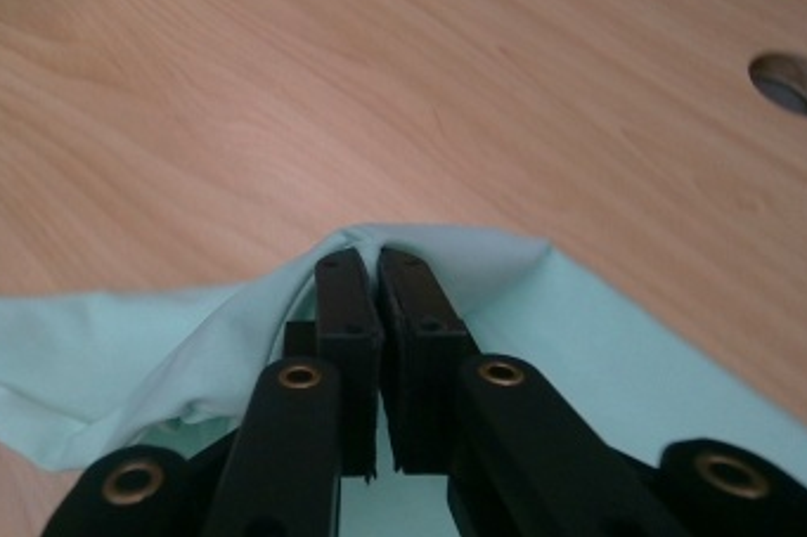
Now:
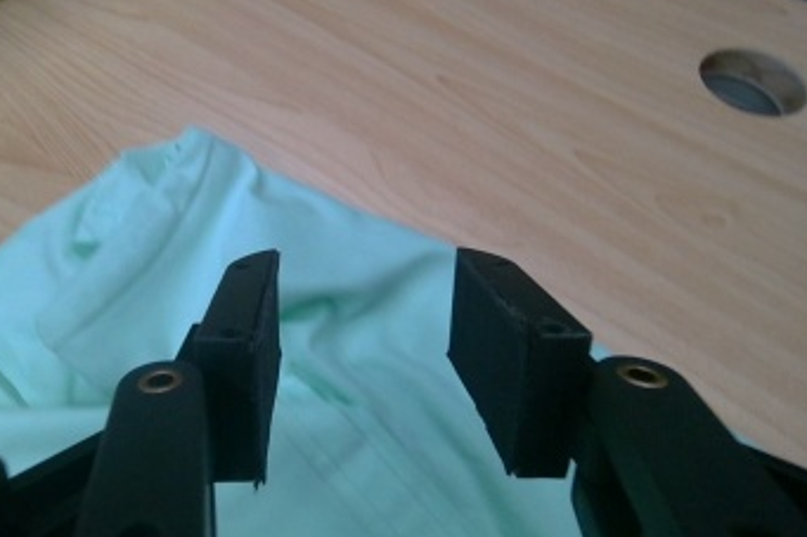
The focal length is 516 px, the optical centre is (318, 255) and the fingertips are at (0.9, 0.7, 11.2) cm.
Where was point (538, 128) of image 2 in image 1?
[591, 106]
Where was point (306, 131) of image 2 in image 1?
[372, 84]
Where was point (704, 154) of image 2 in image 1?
[744, 147]
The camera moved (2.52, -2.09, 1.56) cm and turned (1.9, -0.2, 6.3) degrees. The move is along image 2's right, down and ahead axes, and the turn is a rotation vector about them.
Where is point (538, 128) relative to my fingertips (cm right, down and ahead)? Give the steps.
Match in image 1: (591, 106)
Lens distortion: small
With the camera's turn undone = (591, 106) rotated by (-1.9, 0.2, -6.3) degrees = (574, 95)
Parallax in x = 574 − 538 = 36 px
Pixels from centre = 574 − 318 = 256 px
Depth = (focal length × move right − pixels from centre × move ahead) / parallax = (516 × 2.52 − 256 × 1.56) / 36 = (1300.32 − 399.36) / 36 = 900.96 / 36 = 25.0 cm
Right of the camera = (x − centre x) × depth / focal length = (538 − 318) × 25.0 / 516 = 10.7 cm
Down from the camera = (y − centre y) × depth / focal length = (128 − 255) × 25.0 / 516 = -6.2 cm
From the fingertips = (right, down, depth) − fingertips = (10.7, -6.2, 25.0) − (0.9, 0.7, 11.2) = (9.8, -6.9, 13.8) cm
Between the fingers? no
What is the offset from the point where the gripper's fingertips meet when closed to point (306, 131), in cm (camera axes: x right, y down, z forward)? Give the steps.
Match in image 1: (372, 84)
Lens distortion: small
With the camera's turn undone = (372, 84) rotated by (-1.9, 0.2, -6.3) degrees = (355, 98)
Parallax in x = 355 − 306 = 49 px
Pixels from centre = 355 − 318 = 37 px
Depth = (focal length × move right − pixels from centre × move ahead) / parallax = (516 × 2.52 − 37 × 1.56) / 49 = (1300.32 − 57.72) / 49 = 1242.6 / 49 = 25.4 cm
Right of the camera = (x − centre x) × depth / focal length = (306 − 318) × 25.4 / 516 = -0.6 cm
Down from the camera = (y − centre y) × depth / focal length = (131 − 255) × 25.4 / 516 = -6.1 cm
From the fingertips = (right, down, depth) − fingertips = (-0.6, -6.1, 25.4) − (0.9, 0.7, 11.2) = (-1.5, -6.8, 14.2) cm
Between the fingers? no
